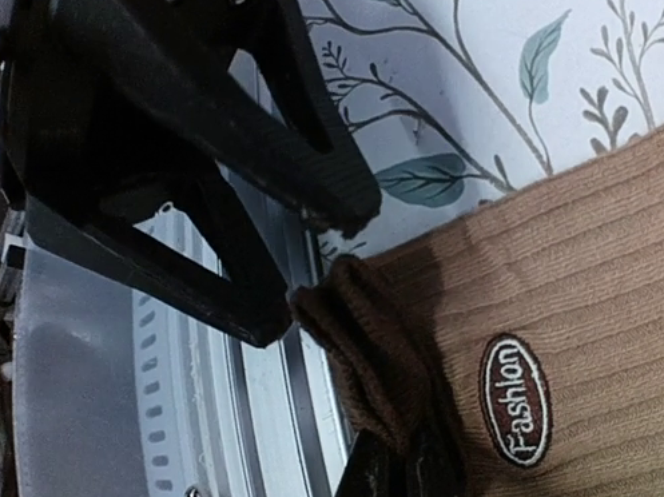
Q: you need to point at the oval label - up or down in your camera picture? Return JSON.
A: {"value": "up"}
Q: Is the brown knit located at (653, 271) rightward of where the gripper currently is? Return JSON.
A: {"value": true}
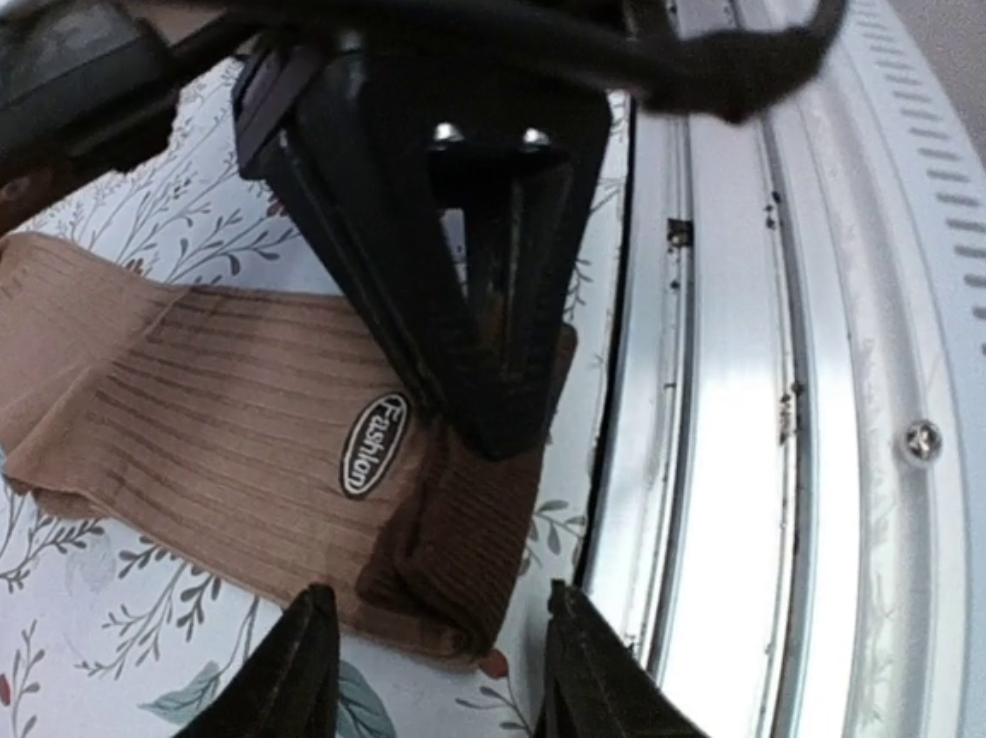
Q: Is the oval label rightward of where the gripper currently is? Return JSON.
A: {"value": false}
